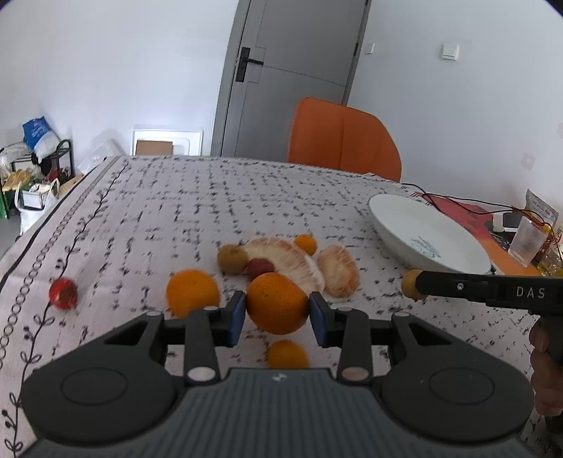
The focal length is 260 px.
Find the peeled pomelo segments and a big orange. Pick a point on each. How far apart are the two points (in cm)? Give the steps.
Peeled pomelo segments: at (292, 259), depth ≈ 24.1 cm
Big orange: at (277, 303), depth ≈ 13.2 cm
Difference in the image plane ≈ 1.9 cm
Depth difference = 24.1 - 13.2 = 10.9 cm
Total distance = √(difference in the image plane² + depth difference²) = √(1.9² + 10.9²) = 11.1 cm
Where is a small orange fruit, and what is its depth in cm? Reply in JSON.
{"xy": [287, 354], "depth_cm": 15.1}
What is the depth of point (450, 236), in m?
0.372
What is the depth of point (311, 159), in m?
0.766
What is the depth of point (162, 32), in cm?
111.9
